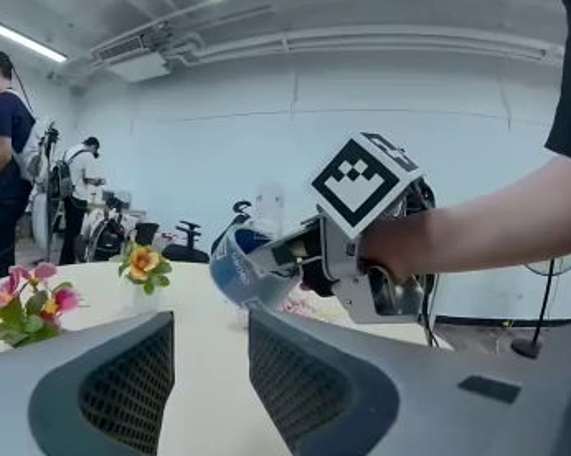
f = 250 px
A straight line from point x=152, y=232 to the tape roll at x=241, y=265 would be 3.081 m long.
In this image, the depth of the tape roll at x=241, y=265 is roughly 0.246 m.
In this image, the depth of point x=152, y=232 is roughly 2.864 m.
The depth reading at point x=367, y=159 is 0.208 m.
